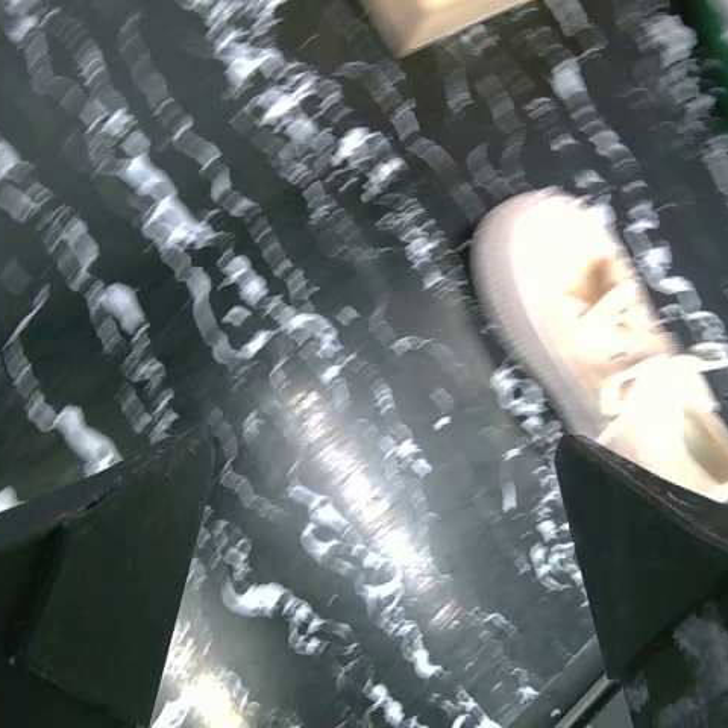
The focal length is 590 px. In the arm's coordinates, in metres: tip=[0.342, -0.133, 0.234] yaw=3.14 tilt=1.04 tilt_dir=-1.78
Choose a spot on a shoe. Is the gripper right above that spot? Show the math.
Shoe: at (572, 311)
Going straight down, the gripper lands at: (269, 446)
Gap right in the image ≈ 0.181 m
Gap up in the image ≈ 0.087 m
Image right, in the arm's axes = (cos(yaw), sin(yaw)) = (cos(3.14), sin(3.14)) = (-1.000, 0.002)
Image up, in the arm's axes = (-sin(yaw), cos(yaw)) = (-0.002, -1.000)
Move = gap right × image right + gap up × image up = 0.181 × (-1.000, 0.002) + 0.087 × (-0.002, -1.000) = (-0.181, -0.087) m
Target = tip + move = (0.342, -0.133) + (-0.181, -0.087) = (0.161, -0.220) m
Length of the move = √((-0.181)² + (-0.087)²) = 0.201 m
Lined up (within 0.02 m)? 0.201 ≥ 0.02, so no
